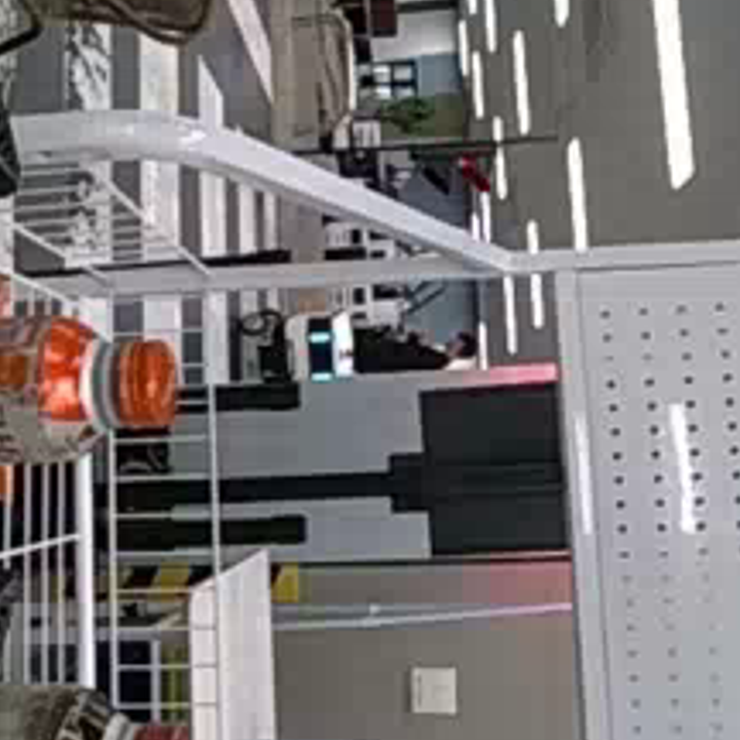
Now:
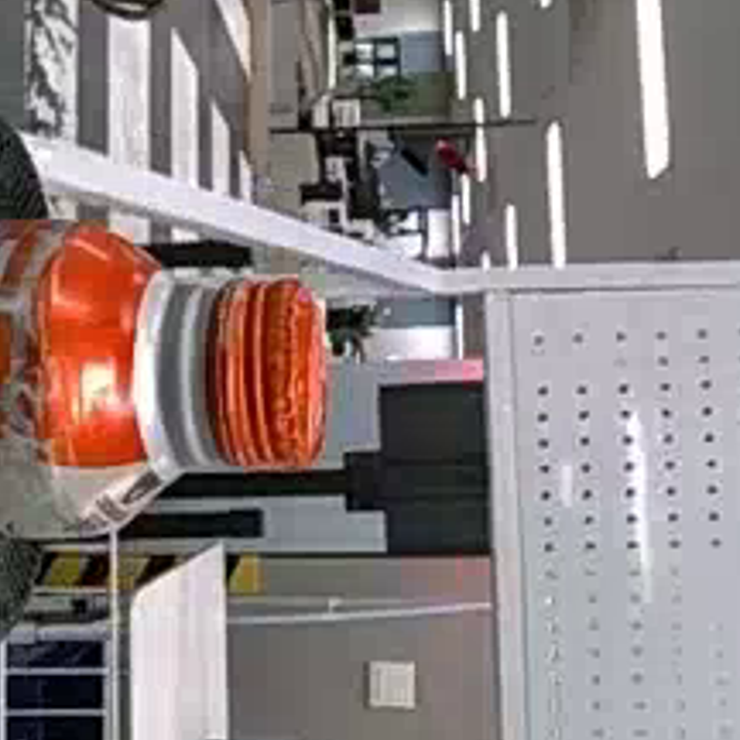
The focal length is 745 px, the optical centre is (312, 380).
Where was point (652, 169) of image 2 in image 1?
[676, 179]
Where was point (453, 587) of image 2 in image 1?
[491, 592]
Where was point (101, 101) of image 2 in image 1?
hidden
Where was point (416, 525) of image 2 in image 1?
[460, 525]
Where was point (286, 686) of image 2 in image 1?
[328, 694]
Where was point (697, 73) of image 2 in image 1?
[718, 84]
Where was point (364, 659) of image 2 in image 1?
[406, 665]
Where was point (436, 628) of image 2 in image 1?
[477, 634]
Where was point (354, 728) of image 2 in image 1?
[398, 734]
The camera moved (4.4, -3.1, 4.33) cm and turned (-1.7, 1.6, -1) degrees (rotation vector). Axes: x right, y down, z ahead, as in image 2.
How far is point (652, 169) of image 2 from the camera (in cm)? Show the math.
Match in image 1: (676, 179)
Lens distortion: small
Without the rotation = (676, 179) rotated by (1.7, -1.6, 1) degrees = (657, 164)
Disparity in x = 657 - 652 = 5 px, too small to triangulate
Depth by eye ≈ 381.7 cm
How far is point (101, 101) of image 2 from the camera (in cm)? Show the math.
Match in image 1: hidden, so can't triangulate
Depth by eye ≈ 305.0 cm
